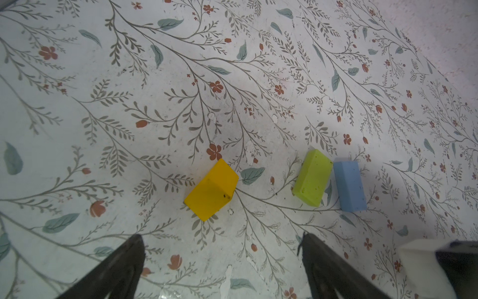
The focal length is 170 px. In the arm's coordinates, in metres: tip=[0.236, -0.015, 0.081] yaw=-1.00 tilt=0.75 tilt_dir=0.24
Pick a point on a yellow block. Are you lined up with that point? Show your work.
Yellow block: pixel (211, 189)
Where the gripper would land, going straight down: (201, 221)
Offset right in the image ~ 0.004 m
Offset up in the image ~ 0.028 m
Image right, in the arm's axes = (cos(yaw), sin(yaw)) = (cos(-1.00), sin(-1.00)) = (0.540, -0.841)
Image up, in the arm's axes = (-sin(yaw), cos(yaw)) = (0.841, 0.540)
Move = offset right * image right + offset up * image up = 0.004 * (0.540, -0.841) + 0.028 * (0.841, 0.540) = (0.026, 0.012) m
New position = tip + move = (0.236, -0.015) + (0.026, 0.012) = (0.262, -0.003) m
Length of the move = sqrt(0.026**2 + 0.012**2) = 0.029 m
Lined up (within 0.02 m)? 0.029 >= 0.02, so no
